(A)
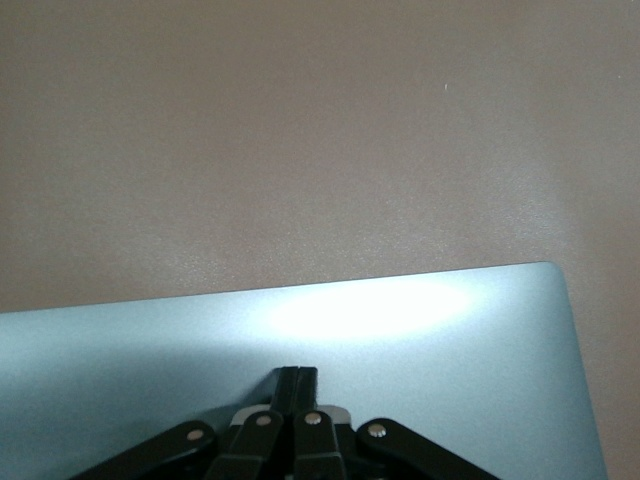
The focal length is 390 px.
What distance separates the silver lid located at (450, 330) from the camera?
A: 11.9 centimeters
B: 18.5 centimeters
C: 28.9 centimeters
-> B
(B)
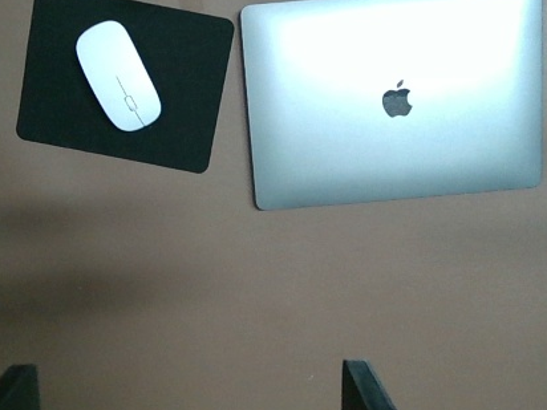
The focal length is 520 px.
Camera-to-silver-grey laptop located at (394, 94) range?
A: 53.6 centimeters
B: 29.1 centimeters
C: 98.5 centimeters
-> A
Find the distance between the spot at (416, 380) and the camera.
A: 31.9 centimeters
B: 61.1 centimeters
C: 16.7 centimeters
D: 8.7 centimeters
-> B
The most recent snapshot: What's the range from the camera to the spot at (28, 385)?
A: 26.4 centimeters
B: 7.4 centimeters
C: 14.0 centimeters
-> C
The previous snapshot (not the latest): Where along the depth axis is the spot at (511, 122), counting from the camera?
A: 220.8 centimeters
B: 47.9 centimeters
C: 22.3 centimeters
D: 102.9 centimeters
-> C
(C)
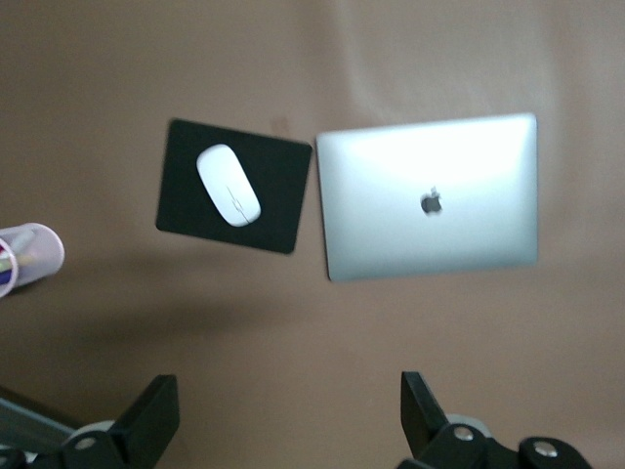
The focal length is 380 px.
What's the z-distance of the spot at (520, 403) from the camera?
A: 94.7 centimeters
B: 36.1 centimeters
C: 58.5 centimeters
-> C
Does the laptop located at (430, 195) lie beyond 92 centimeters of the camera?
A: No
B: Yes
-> A
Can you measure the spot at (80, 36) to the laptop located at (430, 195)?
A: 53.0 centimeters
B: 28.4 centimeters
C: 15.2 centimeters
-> A
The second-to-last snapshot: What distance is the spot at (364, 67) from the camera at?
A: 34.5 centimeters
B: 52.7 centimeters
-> B
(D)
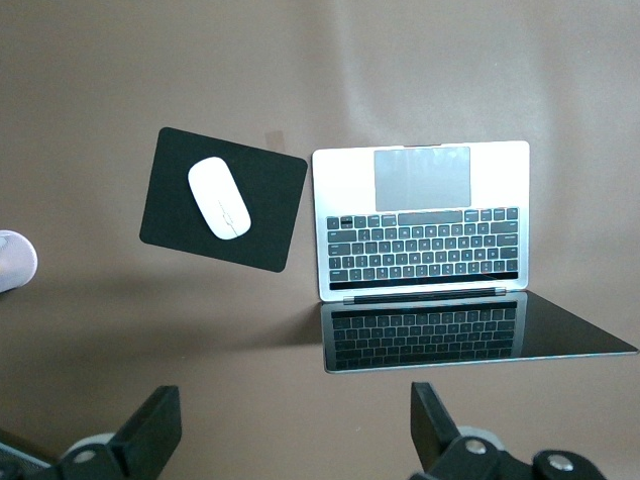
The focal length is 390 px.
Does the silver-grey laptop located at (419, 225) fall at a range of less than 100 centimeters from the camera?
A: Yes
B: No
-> A
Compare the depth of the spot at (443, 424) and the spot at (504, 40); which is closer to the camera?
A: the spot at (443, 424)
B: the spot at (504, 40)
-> A
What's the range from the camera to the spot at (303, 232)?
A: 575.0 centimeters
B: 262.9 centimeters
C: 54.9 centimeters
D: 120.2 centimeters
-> C
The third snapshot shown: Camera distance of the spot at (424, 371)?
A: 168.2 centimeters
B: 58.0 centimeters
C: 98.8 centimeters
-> B
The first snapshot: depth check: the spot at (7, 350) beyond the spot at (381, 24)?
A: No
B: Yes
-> A
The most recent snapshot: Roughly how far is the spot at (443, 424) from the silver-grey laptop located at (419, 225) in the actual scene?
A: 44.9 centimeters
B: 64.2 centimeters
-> A
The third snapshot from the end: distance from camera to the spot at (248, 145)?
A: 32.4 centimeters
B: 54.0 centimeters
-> B
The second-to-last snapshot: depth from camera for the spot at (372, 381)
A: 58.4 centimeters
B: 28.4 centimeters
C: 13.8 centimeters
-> A
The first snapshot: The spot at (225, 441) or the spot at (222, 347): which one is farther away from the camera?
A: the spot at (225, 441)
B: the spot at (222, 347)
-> B
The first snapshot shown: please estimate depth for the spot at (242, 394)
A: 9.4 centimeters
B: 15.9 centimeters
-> B
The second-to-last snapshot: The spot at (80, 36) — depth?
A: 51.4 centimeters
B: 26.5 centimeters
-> A
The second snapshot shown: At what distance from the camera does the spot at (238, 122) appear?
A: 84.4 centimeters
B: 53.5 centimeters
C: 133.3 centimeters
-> B
